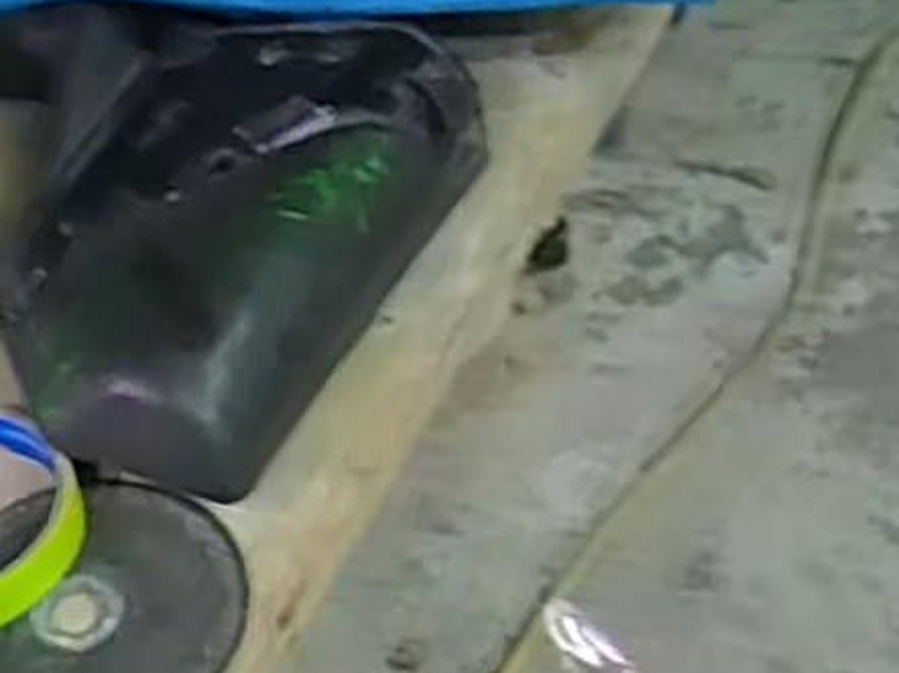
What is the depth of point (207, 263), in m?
0.51
